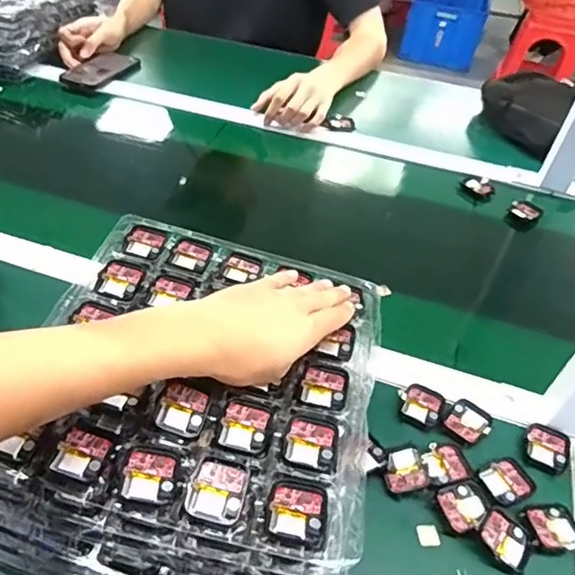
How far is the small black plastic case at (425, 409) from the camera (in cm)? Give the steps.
Edge pixels: (399, 394), (442, 413)
True span ~ 4.5 cm
Apparent span = sqrt((442 - 399)**2 + (413 - 394)**2) = 47 px
Focal length ~ 550 px
Depth = focal length * true span / apparent span = 550 * 4.5 / 47 = 52.7 cm
